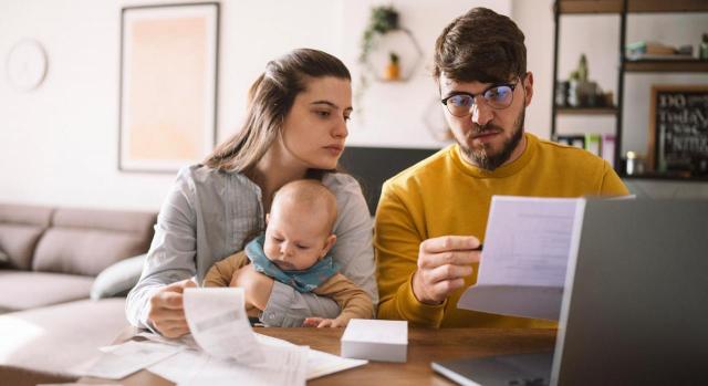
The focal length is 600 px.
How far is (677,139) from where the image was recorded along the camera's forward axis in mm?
3252

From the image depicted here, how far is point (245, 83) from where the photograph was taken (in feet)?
13.4

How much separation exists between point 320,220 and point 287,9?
2.89 meters

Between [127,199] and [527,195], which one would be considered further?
[127,199]

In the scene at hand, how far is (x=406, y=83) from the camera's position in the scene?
3627 mm

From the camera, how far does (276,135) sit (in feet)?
5.02

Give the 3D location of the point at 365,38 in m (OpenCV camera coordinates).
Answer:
(0.07, -0.93, 3.61)

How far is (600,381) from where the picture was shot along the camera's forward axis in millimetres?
771

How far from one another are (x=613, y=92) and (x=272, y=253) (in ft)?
8.75

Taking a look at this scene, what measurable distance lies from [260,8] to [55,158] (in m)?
2.01

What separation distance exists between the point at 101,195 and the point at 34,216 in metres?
0.47

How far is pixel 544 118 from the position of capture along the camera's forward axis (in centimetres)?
352

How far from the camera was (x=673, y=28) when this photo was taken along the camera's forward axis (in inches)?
130

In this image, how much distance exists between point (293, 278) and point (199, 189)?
1.08ft

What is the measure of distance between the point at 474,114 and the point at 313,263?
0.53 metres

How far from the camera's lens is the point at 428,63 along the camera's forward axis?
3510 millimetres

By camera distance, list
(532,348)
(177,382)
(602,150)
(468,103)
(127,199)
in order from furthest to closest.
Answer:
(127,199) > (602,150) > (468,103) > (532,348) > (177,382)

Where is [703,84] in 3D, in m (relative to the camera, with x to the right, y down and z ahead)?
(1.91, -0.59, 3.28)

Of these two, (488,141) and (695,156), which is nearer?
(488,141)

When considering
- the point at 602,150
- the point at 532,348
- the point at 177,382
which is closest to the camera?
the point at 177,382

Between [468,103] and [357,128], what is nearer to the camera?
[468,103]

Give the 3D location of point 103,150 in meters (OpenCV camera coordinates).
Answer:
(-1.86, -0.31, 4.46)

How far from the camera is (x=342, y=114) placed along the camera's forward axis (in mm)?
1520
